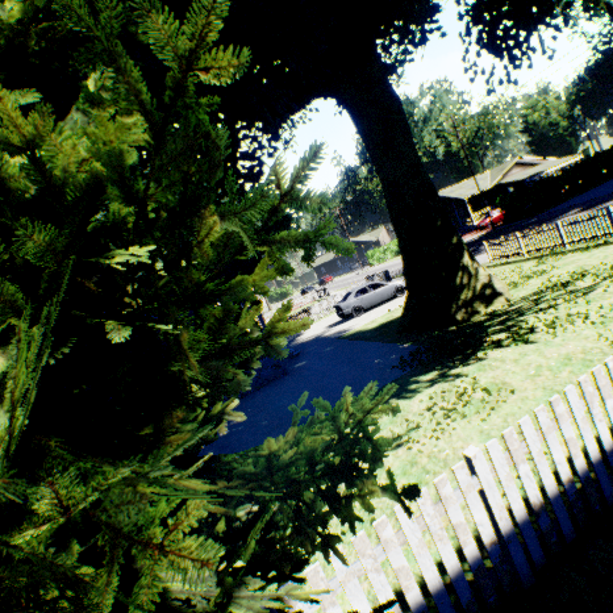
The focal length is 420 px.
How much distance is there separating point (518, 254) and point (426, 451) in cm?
1739

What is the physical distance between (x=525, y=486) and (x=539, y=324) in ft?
26.1

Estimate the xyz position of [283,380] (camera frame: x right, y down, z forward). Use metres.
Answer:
(-0.90, 3.10, 17.65)

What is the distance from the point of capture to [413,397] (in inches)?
386

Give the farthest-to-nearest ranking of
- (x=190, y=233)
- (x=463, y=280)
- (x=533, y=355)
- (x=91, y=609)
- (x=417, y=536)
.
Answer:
1. (x=463, y=280)
2. (x=533, y=355)
3. (x=417, y=536)
4. (x=190, y=233)
5. (x=91, y=609)

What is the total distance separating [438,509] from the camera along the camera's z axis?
12.4 ft

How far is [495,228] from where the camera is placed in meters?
44.7

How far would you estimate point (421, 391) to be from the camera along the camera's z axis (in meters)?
9.97

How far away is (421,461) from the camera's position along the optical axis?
23.1 feet

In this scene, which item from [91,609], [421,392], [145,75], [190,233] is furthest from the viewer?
[421,392]

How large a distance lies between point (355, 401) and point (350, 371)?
12162 mm

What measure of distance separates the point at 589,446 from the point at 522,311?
9057 millimetres

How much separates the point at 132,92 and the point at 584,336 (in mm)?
9909

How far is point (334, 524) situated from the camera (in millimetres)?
6469

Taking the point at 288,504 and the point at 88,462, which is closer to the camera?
the point at 88,462

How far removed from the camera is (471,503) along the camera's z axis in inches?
152

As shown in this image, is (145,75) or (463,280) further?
(463,280)

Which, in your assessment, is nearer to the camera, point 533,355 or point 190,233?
point 190,233

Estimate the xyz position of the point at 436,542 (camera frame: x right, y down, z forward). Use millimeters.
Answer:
(1185, 2144, 3729)

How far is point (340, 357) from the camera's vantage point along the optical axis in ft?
56.8

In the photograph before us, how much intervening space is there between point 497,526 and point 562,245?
18.4 m

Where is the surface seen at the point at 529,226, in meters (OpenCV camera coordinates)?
(17.82, -6.33, 32.21)

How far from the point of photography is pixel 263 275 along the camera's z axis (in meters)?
3.25
